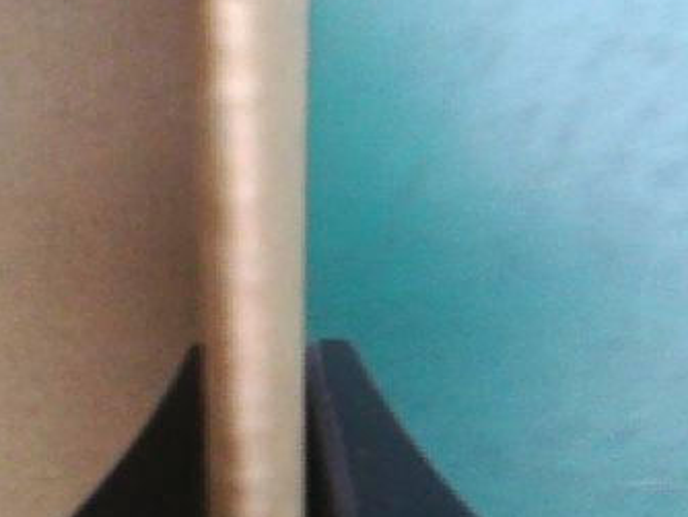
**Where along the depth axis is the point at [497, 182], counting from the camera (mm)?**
It's about 167 mm away.

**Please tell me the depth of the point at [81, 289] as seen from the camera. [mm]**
Around 171 mm.

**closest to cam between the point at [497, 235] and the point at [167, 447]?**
That's the point at [167, 447].

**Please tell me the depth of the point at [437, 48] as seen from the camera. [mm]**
Its depth is about 163 mm.

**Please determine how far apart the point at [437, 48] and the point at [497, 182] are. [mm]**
It's about 24 mm.

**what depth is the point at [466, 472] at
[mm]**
Roughly 177 mm from the viewpoint.

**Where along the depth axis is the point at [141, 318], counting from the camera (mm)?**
Around 172 mm.

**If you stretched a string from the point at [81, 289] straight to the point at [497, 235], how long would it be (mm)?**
Looks like 70 mm.

